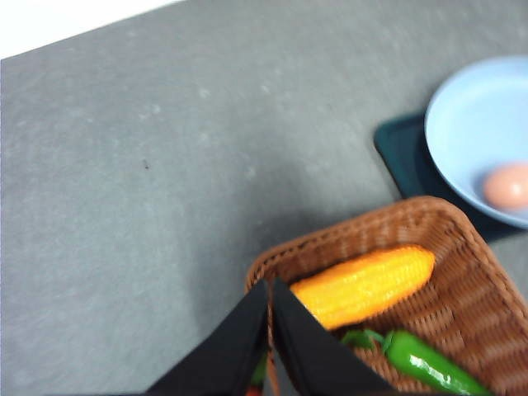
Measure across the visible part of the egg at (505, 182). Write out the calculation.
Real span ≈ 4.2 cm
Edge pixels: (505, 165), (505, 209)
Span in pixels = 209 - 165 = 44 px
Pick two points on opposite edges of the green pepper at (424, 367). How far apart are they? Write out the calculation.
Real span ≈ 2.6 cm
Edge pixels: (417, 378), (436, 351)
Span in pixels = √((436 - 417)² + (378 - 351)²) = 33 px
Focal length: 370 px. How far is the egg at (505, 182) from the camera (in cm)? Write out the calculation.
Depth = focal length · real span / span in pixels = 370 · 4.2 / 44 = 35.3 cm
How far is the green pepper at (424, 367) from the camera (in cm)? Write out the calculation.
Depth = focal length · real span / span in pixels = 370 · 2.6 / 33 = 29.2 cm
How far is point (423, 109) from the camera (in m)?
0.46
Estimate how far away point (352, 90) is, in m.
0.48
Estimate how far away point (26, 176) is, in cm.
47.9
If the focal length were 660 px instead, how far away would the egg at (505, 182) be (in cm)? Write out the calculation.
Depth = focal length · real span / span in pixels = 660 · 4.2 / 44 = 63.0 cm
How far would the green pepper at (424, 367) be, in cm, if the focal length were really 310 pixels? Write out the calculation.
Depth = focal length · real span / span in pixels = 310 · 2.6 / 33 = 24.4 cm
